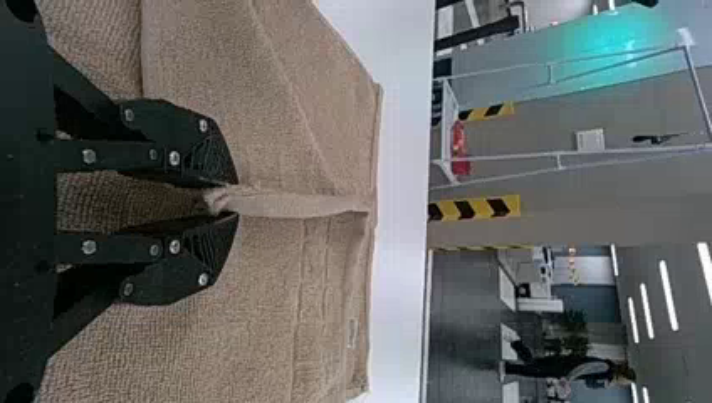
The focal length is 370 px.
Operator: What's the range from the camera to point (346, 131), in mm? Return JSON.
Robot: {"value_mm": 362}
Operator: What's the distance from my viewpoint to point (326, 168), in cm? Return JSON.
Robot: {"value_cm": 31.3}
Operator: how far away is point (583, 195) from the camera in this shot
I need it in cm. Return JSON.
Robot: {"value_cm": 183.4}
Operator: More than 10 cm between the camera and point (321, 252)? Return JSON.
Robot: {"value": true}
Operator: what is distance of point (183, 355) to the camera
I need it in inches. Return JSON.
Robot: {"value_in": 7.8}
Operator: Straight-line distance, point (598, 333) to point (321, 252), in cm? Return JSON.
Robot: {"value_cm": 1566.7}
